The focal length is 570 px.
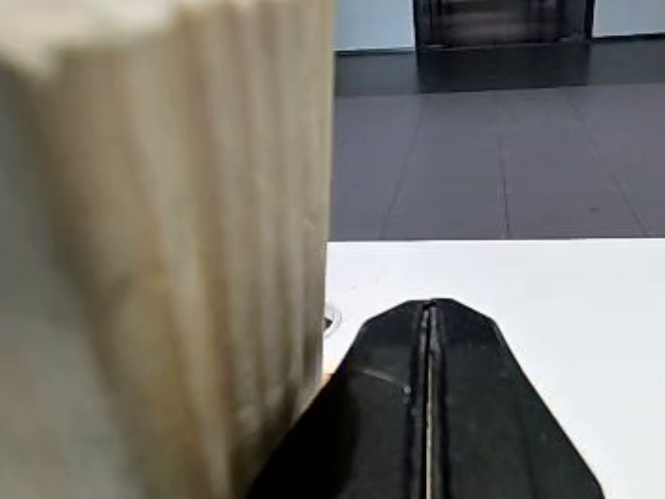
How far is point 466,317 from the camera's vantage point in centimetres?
8.6

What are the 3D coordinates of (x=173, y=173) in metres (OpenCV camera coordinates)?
(-0.013, -0.006, 0.051)

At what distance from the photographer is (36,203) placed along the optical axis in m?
0.04

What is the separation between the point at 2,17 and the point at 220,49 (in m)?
0.02

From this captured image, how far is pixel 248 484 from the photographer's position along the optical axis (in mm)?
70

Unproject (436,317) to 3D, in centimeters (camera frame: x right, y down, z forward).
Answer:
(1.6, 1.1, 8.7)

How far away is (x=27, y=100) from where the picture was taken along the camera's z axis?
0.04 meters

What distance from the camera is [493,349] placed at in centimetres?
7.7

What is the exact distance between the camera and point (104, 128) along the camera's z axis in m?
0.04

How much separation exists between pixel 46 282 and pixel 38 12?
0.02 meters

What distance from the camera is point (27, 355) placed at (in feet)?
0.17

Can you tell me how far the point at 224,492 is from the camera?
65 millimetres

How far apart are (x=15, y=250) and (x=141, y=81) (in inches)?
0.61

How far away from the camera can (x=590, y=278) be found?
0.43m

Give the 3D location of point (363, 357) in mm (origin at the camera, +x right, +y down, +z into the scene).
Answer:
(4, 15, 79)
